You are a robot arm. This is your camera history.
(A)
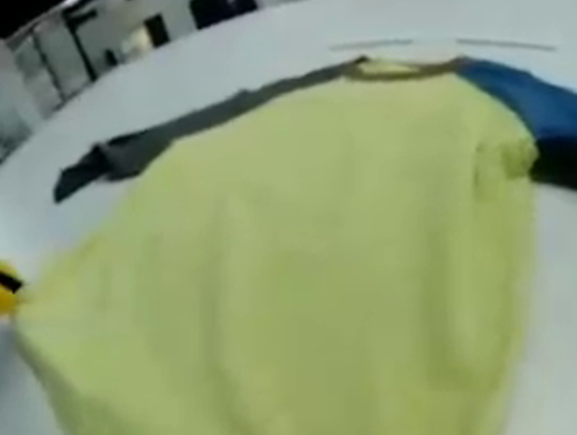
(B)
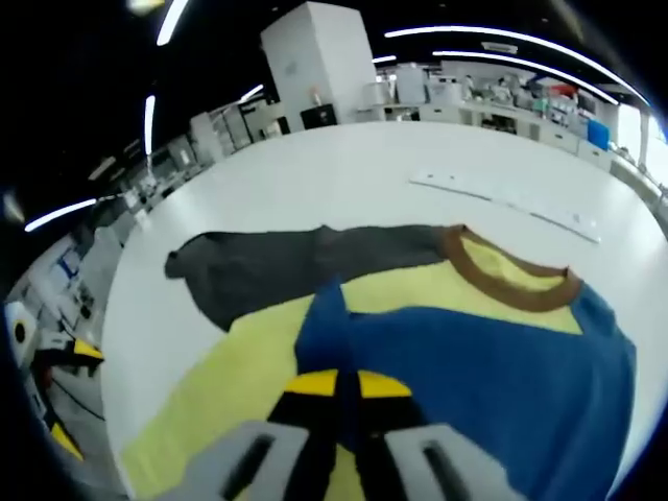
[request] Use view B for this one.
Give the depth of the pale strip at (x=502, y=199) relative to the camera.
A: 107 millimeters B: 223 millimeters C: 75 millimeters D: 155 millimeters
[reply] B
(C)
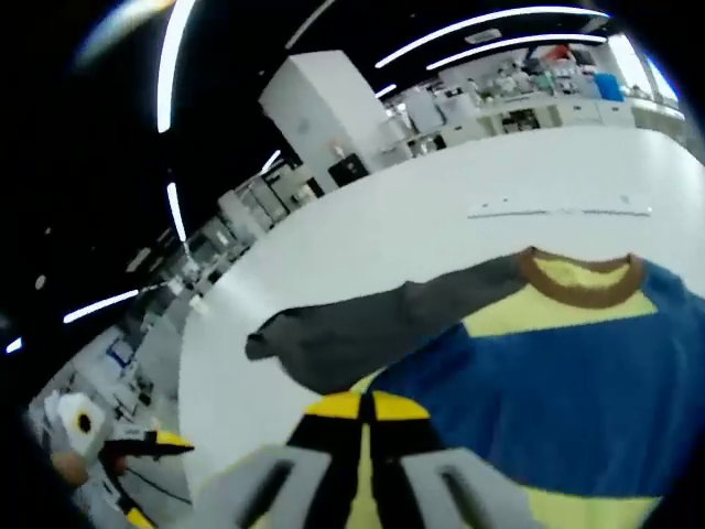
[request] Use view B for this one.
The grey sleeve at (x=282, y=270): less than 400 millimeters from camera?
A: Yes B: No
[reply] A
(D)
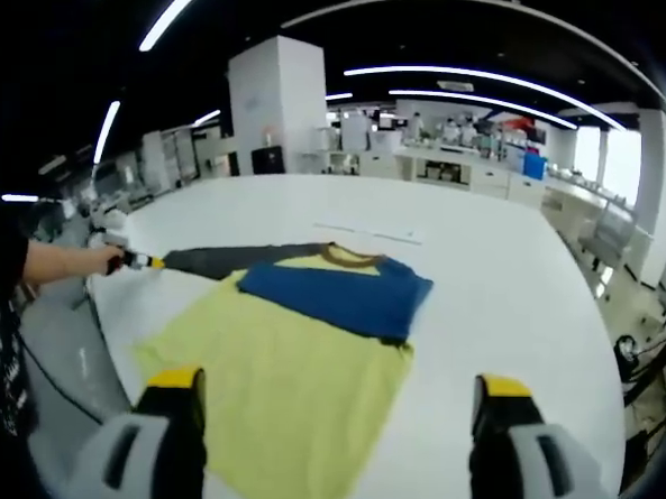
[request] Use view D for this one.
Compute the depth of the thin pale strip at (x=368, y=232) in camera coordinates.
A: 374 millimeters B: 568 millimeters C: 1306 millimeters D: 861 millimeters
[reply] B
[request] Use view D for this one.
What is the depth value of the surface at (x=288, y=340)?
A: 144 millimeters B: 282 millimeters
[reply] B
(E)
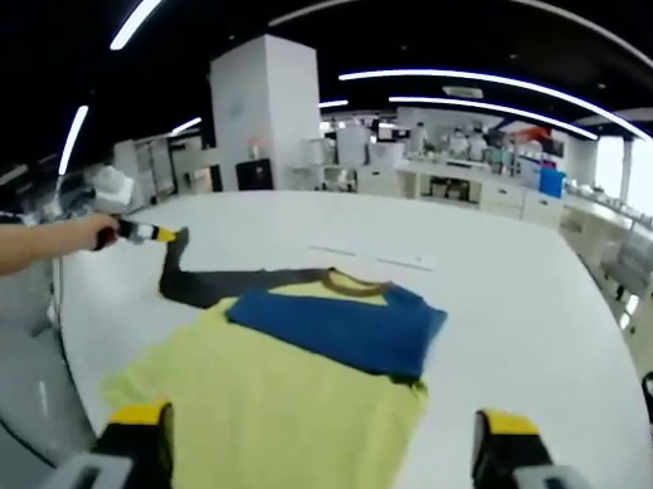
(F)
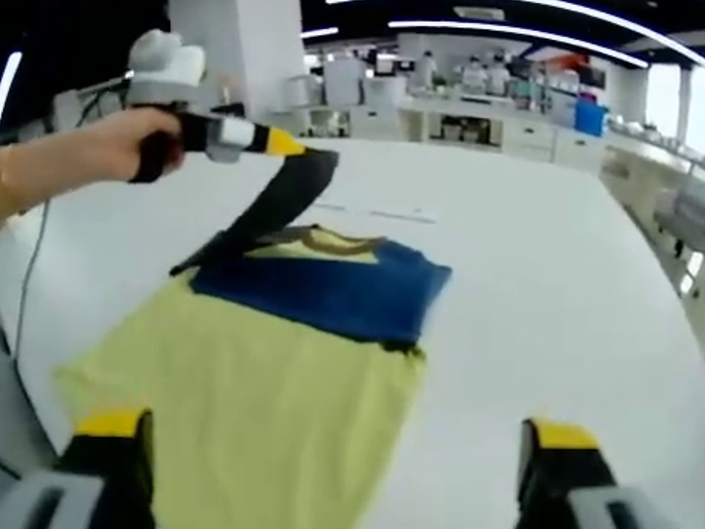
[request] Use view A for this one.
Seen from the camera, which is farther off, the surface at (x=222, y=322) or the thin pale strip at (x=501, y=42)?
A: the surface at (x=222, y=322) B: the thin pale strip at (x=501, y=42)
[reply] B
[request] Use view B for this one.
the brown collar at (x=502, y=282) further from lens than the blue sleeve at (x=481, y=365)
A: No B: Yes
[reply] B
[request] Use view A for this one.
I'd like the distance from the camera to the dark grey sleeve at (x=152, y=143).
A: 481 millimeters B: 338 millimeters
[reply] A
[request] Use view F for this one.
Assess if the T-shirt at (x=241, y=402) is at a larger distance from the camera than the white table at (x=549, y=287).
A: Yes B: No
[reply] B
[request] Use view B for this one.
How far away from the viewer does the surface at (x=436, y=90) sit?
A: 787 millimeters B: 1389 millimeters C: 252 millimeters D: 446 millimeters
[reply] B
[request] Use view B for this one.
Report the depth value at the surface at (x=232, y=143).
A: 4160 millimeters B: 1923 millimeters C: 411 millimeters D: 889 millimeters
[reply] A
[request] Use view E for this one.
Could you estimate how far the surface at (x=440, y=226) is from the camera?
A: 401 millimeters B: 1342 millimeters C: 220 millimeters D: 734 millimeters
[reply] D
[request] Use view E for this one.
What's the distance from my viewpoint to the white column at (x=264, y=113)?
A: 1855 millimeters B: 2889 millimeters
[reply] B
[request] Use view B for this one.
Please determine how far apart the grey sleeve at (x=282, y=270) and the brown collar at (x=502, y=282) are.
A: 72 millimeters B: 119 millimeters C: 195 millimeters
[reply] C
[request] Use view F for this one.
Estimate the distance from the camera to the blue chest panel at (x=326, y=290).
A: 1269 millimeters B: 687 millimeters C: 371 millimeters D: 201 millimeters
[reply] C
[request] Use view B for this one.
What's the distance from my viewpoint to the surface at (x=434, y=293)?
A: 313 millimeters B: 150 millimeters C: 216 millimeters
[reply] B
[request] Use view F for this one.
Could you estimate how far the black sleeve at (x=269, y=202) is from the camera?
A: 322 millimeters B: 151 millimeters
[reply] A
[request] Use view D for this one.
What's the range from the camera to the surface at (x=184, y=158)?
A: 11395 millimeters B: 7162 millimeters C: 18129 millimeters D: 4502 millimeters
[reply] D
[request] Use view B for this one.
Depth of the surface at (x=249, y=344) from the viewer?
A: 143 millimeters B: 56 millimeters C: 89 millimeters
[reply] A
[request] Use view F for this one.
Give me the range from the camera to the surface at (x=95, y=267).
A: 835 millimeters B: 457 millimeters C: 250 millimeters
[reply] B
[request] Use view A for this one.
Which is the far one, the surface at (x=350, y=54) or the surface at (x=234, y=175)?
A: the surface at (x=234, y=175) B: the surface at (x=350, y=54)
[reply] B
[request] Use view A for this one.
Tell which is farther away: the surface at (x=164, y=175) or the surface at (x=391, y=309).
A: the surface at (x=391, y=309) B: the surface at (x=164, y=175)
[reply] B
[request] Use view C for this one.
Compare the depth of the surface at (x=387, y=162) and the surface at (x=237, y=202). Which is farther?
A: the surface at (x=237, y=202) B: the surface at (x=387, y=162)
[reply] A
